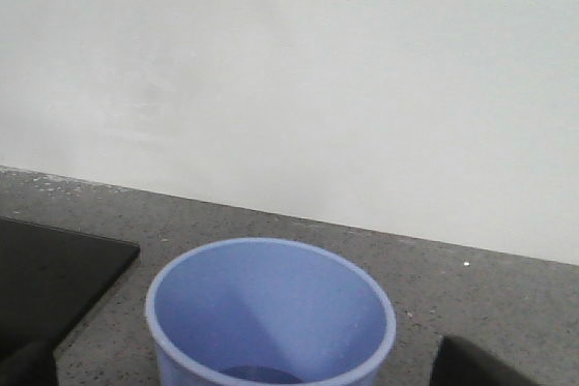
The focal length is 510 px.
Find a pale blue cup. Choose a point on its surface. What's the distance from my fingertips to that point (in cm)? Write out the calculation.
Where the fingertips would meet: at (257, 376), depth ≈ 11.7 cm
Pale blue cup: at (273, 330), depth ≈ 21.4 cm
Forward = object depth − fingertip depth = 21.4 − 11.7 = 9.7 cm
Right of the fingertips ≈ 0.9 cm
Down from the fingertips ≈ 0.8 cm
Total distance = √(forward² + right² + down²) = √(9.7² + 0.9² + 0.8²) = 9.8 cm
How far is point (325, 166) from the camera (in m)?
0.41
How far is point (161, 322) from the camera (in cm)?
17.4
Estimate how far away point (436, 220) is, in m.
0.41
